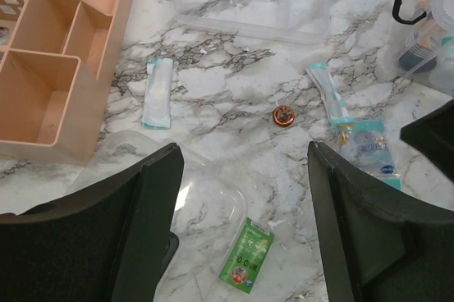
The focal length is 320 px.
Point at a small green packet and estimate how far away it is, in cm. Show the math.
Position in the image: (245, 263)
Edges: (233, 248), (263, 263)
Size in pixels = √((263 − 233)² + (263 − 248)²) = 34 px
Real size ≈ 3.3 cm
Distance from the camera = focal length × real size / size in pixels = 320 × 3.3 / 34 = 31.1 cm
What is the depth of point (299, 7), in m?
0.452
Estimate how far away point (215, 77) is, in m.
0.397
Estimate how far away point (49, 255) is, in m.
0.055
